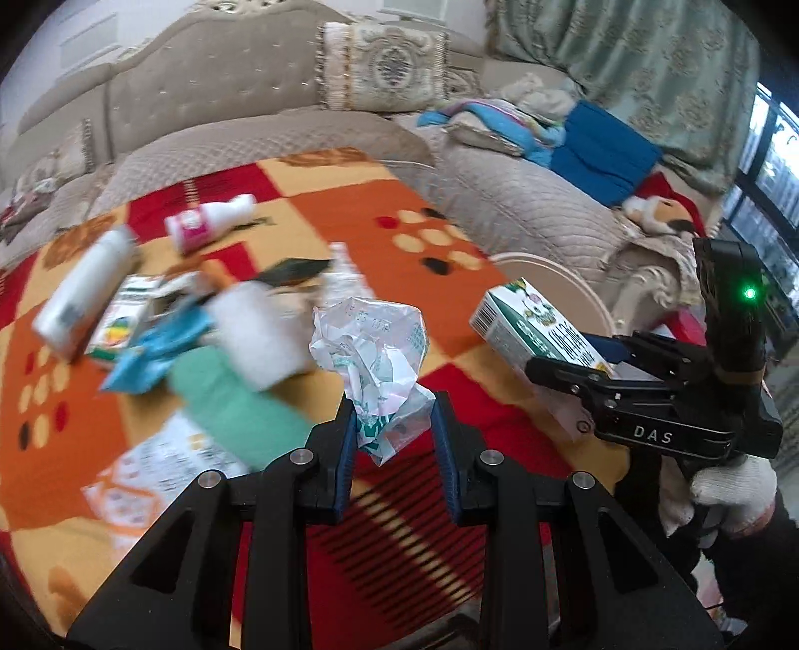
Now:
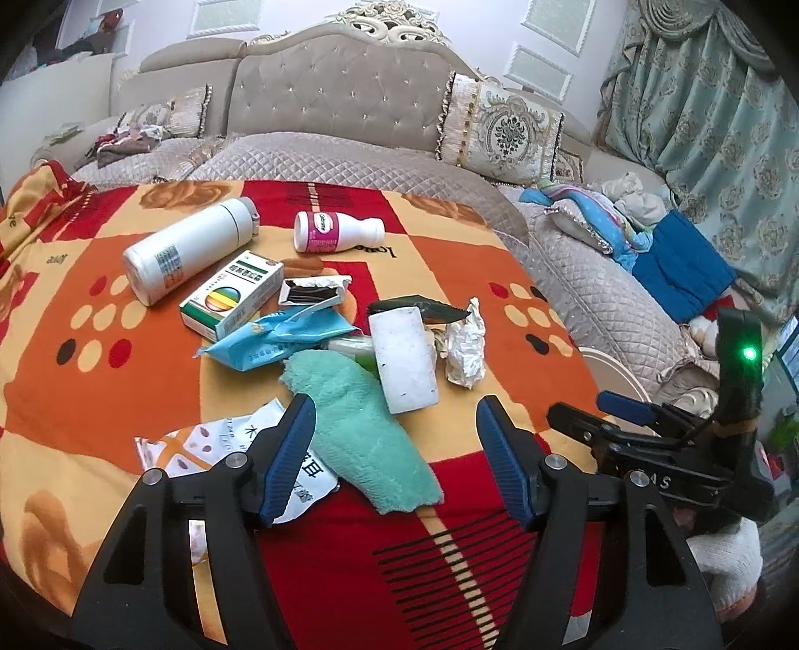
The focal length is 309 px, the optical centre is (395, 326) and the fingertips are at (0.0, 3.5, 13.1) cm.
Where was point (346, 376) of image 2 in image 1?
[217, 368]
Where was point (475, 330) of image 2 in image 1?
[347, 275]
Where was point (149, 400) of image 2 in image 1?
[93, 448]
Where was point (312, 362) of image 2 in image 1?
[190, 364]
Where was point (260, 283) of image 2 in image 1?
[144, 302]
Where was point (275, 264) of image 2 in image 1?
[154, 278]
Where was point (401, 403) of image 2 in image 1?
[259, 381]
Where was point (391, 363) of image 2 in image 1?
[241, 343]
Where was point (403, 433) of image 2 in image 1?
[285, 406]
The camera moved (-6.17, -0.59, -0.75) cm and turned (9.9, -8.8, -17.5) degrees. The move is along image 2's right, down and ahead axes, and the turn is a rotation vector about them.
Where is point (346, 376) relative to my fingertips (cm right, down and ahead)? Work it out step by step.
Match in image 1: (217, 368)
Lens distortion: too large to triangulate
Depth ≈ 18.8 cm
Right of the camera = (x - centre x) × depth / focal length = (346 - 395) × 18.8 / 309 = -3.0 cm
Down from the camera = (y - centre y) × depth / focal length = (376 - 326) × 18.8 / 309 = 3.0 cm
From the fingertips = (right, down, depth) - fingertips = (-3.0, 3.0, 18.8) - (0.0, 3.5, 13.1) = (-3.0, -0.5, 5.7) cm
Between the fingers? no
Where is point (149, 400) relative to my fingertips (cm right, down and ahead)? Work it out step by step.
Match in image 1: (93, 448)
Lens distortion: too large to triangulate
Depth ≈ 18.0 cm
Right of the camera ≈ -19.3 cm
Down from the camera ≈ 5.8 cm
From the fingertips = (right, down, depth) - fingertips = (-19.3, 5.8, 18.0) - (0.0, 3.5, 13.1) = (-19.3, 2.3, 4.9) cm
Between the fingers? no
